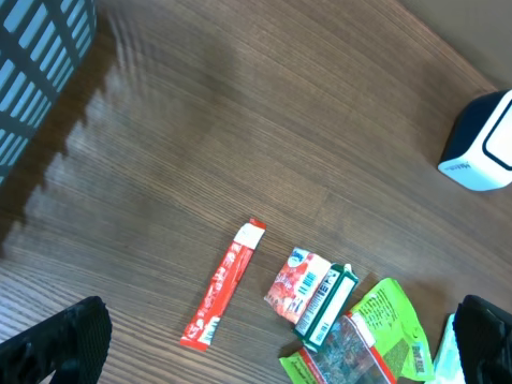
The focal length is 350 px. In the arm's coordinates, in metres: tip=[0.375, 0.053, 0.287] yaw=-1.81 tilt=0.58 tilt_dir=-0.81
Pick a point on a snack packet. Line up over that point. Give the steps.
Snack packet: at (306, 267)
Where the gripper would land: (190, 228)
Error right in the image ≈ 0.117 m
Error up in the image ≈ -0.040 m
Image right, in the arm's axes = (cos(yaw), sin(yaw)) = (cos(-1.81), sin(-1.81)) = (-0.237, -0.972)
Image up, in the arm's axes = (-sin(yaw), cos(yaw)) = (0.972, -0.237)
Move = error right × image right + error up × image up = 0.117 × (-0.237, -0.972) + (-0.040) × (0.972, -0.237) = (-0.067, -0.104) m
Goal = tip + move = (0.375, 0.053) + (-0.067, -0.104) = (0.308, -0.051) m
Length of the move = √((-0.067)² + (-0.104)²) = 0.124 m
Lined up before moving (within 0.02 m)? 0.124 ≥ 0.02, so no
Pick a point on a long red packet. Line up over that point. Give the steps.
Long red packet: at (199, 334)
Where the gripper would land: (190, 228)
Error right in the image ≈ 0.010 m
Error up in the image ≈ -0.114 m
Image right, in the arm's axes = (cos(yaw), sin(yaw)) = (cos(-1.81), sin(-1.81)) = (-0.237, -0.972)
Image up, in the arm's axes = (-sin(yaw), cos(yaw)) = (0.972, -0.237)
Move = error right × image right + error up × image up = 0.010 × (-0.237, -0.972) + (-0.114) × (0.972, -0.237) = (-0.113, 0.017) m
Goal = tip + move = (0.375, 0.053) + (-0.113, 0.017) = (0.262, 0.070) m
Length of the move = √((-0.113)² + 0.017²) = 0.114 m
Lined up before moving (within 0.02 m)? 0.114 ≥ 0.02, so no
